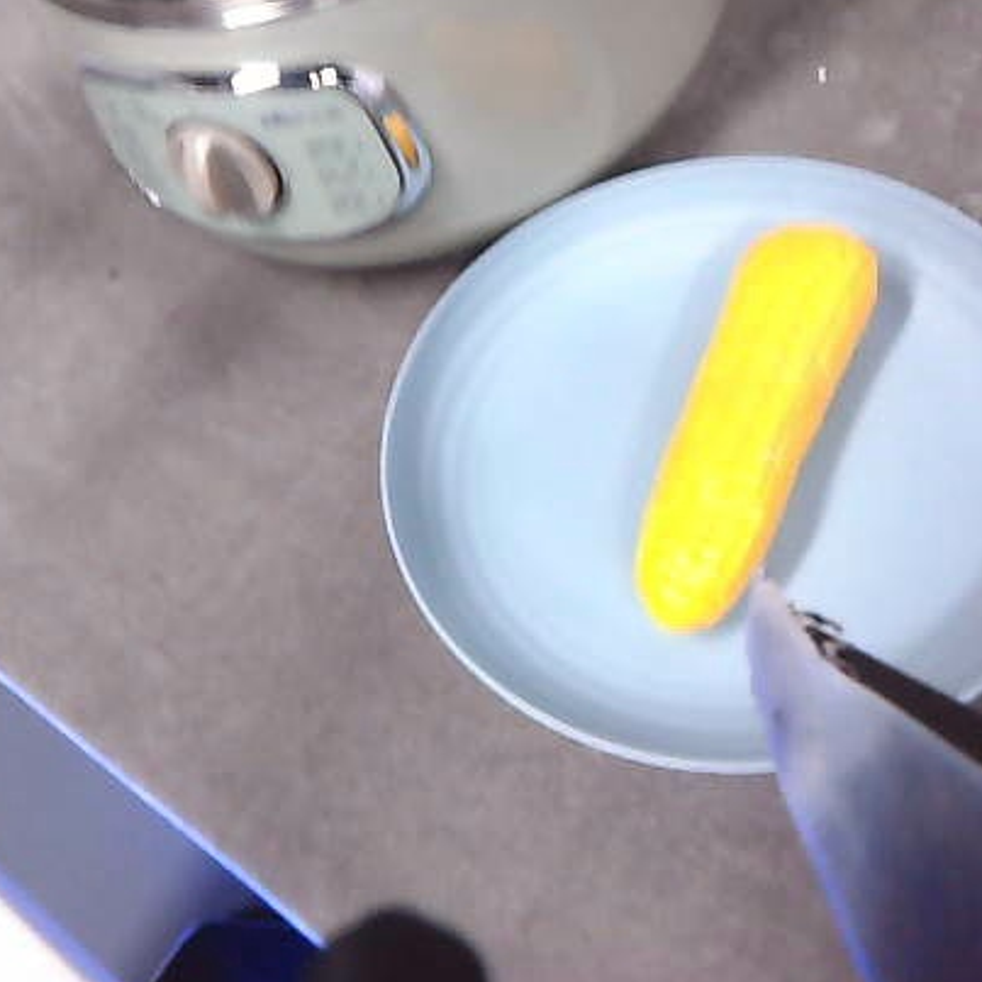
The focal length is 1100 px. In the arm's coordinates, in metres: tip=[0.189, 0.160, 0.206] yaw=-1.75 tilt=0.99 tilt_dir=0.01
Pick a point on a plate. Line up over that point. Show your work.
Plate: pixel (529, 449)
Where the gripper would land: (580, 921)
Error right in the image ≈ 0.000 m
Error up in the image ≈ 0.140 m
Image right, in the arm's axes = (cos(yaw), sin(yaw)) = (cos(-1.75), sin(-1.75)) = (-0.178, -0.984)
Image up, in the arm's axes = (-sin(yaw), cos(yaw)) = (0.984, -0.178)
Move = error right * image right + error up * image up = 0.000 * (-0.178, -0.984) + 0.140 * (0.984, -0.178) = (0.138, -0.025) m
Target = tip + move = (0.189, 0.160) + (0.138, -0.025) = (0.327, 0.135) m
Length of the move = sqrt(0.138^2 + (-0.025)^2) = 0.140 m
Lined up before the move (within 0.02 m)? 0.140 >= 0.02, so no
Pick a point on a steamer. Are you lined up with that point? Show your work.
Steamer: pixel (383, 35)
Where the gripper would land: (580, 921)
Error right in the image ≈ -0.018 m
Error up in the image ≈ 0.210 m
Image right, in the arm's axes = (cos(yaw), sin(yaw)) = (cos(-1.75), sin(-1.75)) = (-0.178, -0.984)
Image up, in the arm's axes = (-sin(yaw), cos(yaw)) = (0.984, -0.178)
Move = error right * image right + error up * image up = -0.018 * (-0.178, -0.984) + 0.210 * (0.984, -0.178) = (0.210, -0.020) m
Target = tip + move = (0.189, 0.160) + (0.210, -0.020) = (0.399, 0.140) m
Length of the move = sqrt(0.210^2 + (-0.020)^2) = 0.211 m
Lined up (within 0.02 m)? 0.211 >= 0.02, so no
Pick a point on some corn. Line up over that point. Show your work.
Corn: pixel (761, 425)
Where the gripper would land: (580, 921)
Error right in the image ≈ 0.068 m
Error up in the image ≈ 0.115 m
Image right, in the arm's axes = (cos(yaw), sin(yaw)) = (cos(-1.75), sin(-1.75)) = (-0.178, -0.984)
Image up, in the arm's axes = (-sin(yaw), cos(yaw)) = (0.984, -0.178)
Move = error right * image right + error up * image up = 0.068 * (-0.178, -0.984) + 0.115 * (0.984, -0.178) = (0.101, -0.087) m
Target = tip + move = (0.189, 0.160) + (0.101, -0.087) = (0.290, 0.073) m
Length of the move = sqrt(0.101^2 + (-0.087)^2) = 0.133 m
Lined up before the move (within 0.02 m)? 0.133 >= 0.02, so no
